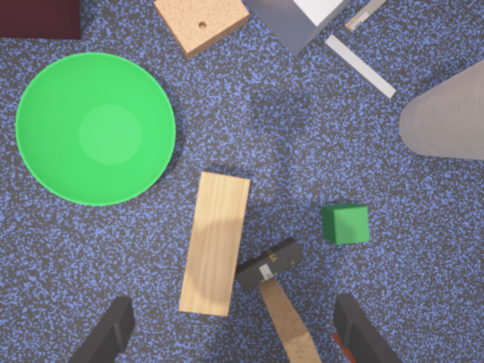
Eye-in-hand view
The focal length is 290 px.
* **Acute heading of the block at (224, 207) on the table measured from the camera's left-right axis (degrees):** 80
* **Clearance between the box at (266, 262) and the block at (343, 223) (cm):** 2.7
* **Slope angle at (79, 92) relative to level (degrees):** 40
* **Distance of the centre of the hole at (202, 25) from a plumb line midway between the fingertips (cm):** 18.3
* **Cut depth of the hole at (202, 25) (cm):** 0.7
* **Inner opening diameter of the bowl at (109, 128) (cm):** 11.4
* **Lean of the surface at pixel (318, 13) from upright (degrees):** 90
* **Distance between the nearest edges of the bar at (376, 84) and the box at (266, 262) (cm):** 16.3
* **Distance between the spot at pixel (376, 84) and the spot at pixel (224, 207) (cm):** 19.0
